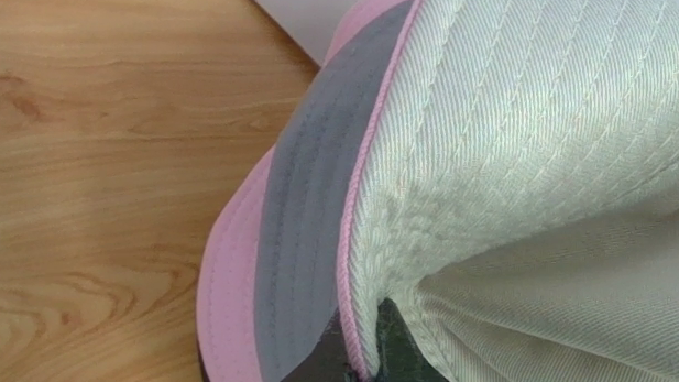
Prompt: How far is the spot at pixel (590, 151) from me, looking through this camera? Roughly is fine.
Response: 6 in

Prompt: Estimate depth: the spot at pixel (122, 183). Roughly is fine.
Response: 11 in

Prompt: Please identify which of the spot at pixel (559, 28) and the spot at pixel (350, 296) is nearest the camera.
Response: the spot at pixel (350, 296)

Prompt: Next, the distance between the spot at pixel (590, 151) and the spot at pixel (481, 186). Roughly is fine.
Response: 1 in

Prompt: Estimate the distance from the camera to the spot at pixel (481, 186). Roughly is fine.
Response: 6 in

